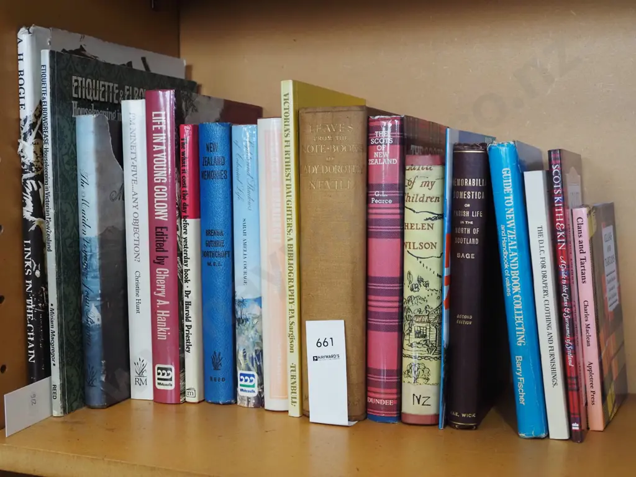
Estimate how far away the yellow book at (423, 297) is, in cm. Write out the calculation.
Edges: (428, 134), (423, 425)
Real span ≈ 23.0 cm
Span in the image = √((428 - 423)² + (425 - 134)²) = 291 px
Focal length ≈ 770 px
Depth = focal length · real span / span in the image = 770 · 23.0 / 291 = 60.9 cm
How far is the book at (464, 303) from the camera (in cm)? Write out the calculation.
Edges: (473, 142), (462, 429)
Real span ≈ 22.9 cm
Span in the image = √((473 - 462)² + (429 - 142)²) = 287 px
Depth = focal length · real span / span in the image = 770 · 22.9 / 287 = 61.4 cm
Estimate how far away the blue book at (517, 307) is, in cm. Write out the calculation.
Edges: (515, 140), (520, 436)
Real span ≈ 23.1 cm
Span in the image = √((520 - 515)² + (436 - 140)²) = 296 px
Depth = focal length · real span / span in the image = 770 · 23.1 / 296 = 60.1 cm
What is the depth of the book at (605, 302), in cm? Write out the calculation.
Edges: (600, 203), (615, 414)
Real span ≈ 15.9 cm
Span in the image = √((615 - 600)² + (414 - 203)²) = 212 px
Depth = focal length · real span / span in the image = 770 · 15.9 / 212 = 57.8 cm
